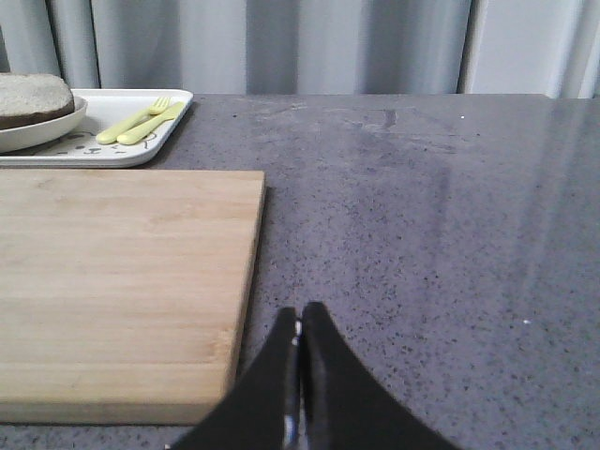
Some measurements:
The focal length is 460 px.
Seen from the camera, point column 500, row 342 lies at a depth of 24.0 centimetres.
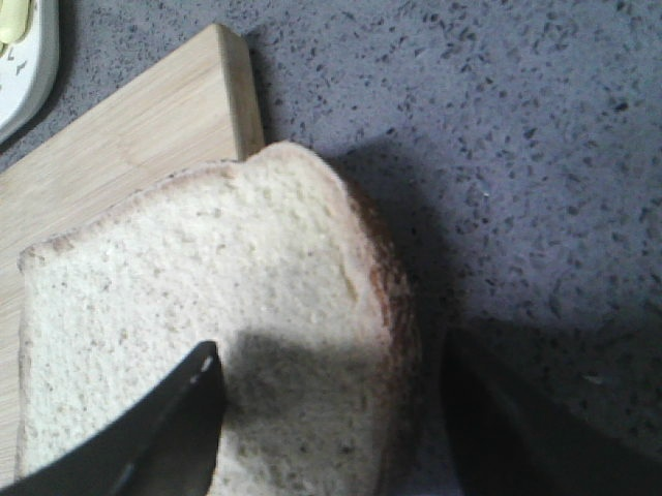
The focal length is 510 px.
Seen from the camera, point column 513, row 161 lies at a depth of 13.5 centimetres.
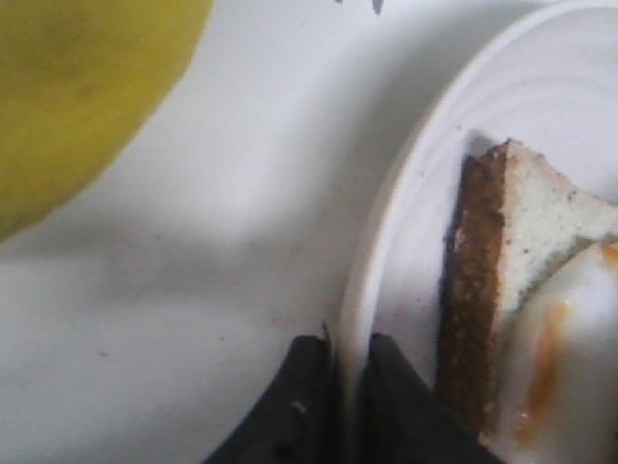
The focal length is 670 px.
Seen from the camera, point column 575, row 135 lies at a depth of 19.0 centimetres.
